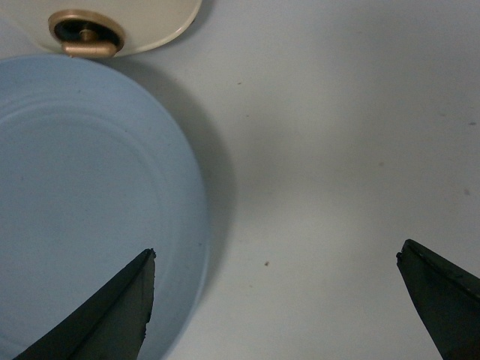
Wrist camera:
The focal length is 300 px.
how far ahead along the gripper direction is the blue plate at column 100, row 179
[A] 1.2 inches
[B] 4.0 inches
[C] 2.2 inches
B
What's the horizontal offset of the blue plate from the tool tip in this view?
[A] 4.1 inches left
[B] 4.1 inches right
A
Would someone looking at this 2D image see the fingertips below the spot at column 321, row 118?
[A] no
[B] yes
B
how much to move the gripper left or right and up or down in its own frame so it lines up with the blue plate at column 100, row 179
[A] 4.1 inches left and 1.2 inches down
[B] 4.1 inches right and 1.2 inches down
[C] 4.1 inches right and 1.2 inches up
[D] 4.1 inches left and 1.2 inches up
A
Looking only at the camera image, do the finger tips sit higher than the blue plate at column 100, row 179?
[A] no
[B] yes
A
